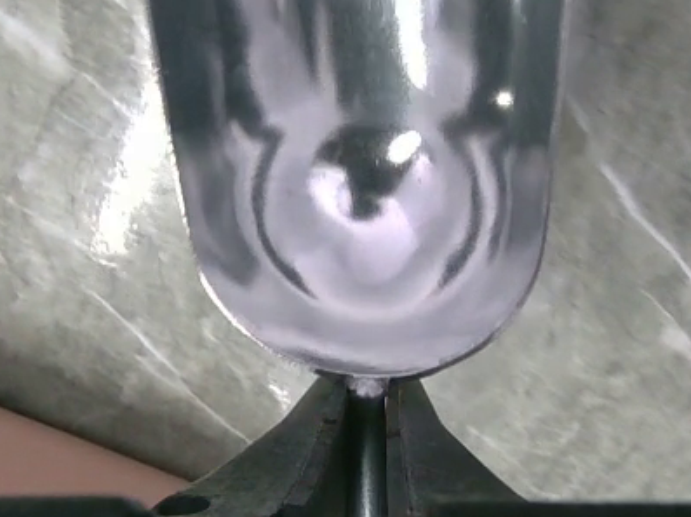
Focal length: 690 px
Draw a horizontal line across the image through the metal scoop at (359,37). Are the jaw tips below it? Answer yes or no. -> yes
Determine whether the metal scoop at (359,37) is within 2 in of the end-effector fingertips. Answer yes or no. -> no
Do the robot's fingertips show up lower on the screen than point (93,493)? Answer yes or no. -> no
